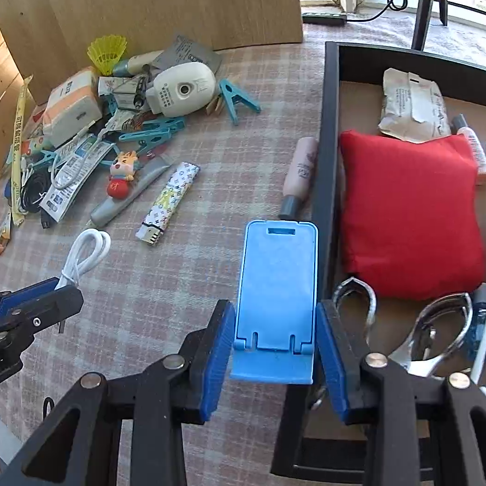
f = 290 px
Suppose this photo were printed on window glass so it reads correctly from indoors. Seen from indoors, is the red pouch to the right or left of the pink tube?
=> right
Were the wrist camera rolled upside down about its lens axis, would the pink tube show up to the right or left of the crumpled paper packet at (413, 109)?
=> right
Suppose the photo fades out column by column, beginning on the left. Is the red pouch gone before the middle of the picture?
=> no
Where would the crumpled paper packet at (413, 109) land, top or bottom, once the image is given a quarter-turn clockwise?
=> bottom
